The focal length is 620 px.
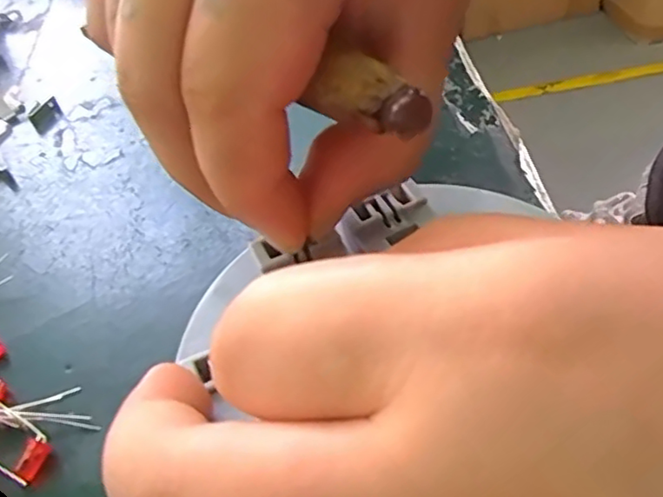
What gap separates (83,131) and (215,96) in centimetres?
14.3

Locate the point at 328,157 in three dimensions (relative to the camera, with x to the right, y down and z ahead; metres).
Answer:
(-0.001, -0.020, 0.133)

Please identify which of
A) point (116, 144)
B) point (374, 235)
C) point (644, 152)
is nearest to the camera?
point (374, 235)

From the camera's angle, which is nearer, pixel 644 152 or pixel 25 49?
pixel 25 49

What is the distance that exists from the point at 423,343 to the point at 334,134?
71mm

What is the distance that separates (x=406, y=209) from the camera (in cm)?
15.1

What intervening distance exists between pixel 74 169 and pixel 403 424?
0.606 feet

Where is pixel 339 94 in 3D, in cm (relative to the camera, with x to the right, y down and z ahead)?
(0.2, -3.0, 11.8)

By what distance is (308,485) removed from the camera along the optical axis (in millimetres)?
70

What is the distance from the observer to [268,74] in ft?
0.36

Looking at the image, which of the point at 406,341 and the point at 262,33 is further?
the point at 262,33

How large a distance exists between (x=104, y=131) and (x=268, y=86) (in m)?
0.14

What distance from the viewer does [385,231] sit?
149mm

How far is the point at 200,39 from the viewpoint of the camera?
4.21 inches

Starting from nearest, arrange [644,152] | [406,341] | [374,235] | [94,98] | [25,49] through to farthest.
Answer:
[406,341] < [374,235] < [94,98] < [25,49] < [644,152]

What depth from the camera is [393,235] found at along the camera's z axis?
0.15m

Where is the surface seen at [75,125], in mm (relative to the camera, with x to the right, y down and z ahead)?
(-97, -47, 236)

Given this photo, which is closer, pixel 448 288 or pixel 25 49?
pixel 448 288

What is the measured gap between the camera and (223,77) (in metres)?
0.11

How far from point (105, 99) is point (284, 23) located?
162 millimetres

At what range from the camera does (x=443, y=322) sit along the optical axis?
0.07 m

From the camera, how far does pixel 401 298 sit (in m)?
0.07

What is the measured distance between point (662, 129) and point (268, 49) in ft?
1.33
